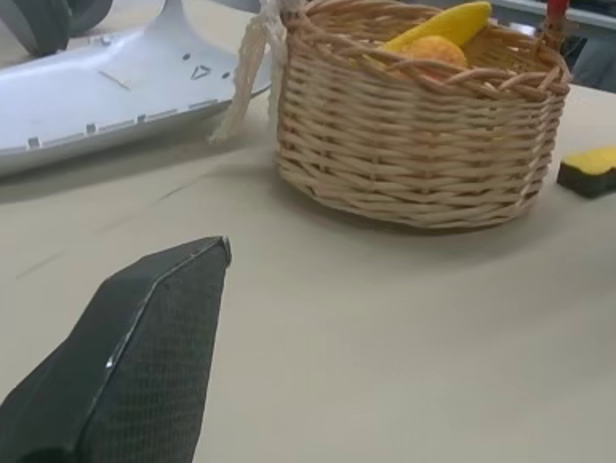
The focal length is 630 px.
**Question:** Find the depth of the basket at (415, 130).
**Answer:** Approx. 354 millimetres.

**Question:** What's the z-distance of point (455, 13) from the camera?
**Answer:** Approx. 440 millimetres.

**Question:** Report the depth value at point (327, 117).
**Answer:** Approx. 376 millimetres.

